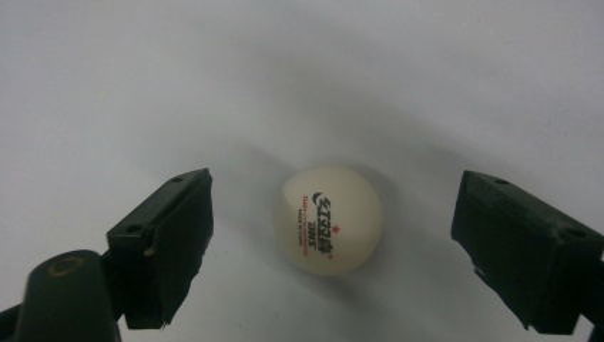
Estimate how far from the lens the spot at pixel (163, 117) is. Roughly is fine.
about 15cm

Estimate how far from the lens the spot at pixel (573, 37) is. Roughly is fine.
about 14cm

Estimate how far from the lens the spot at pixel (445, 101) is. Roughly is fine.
about 14cm

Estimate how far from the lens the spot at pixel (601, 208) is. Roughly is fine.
about 13cm

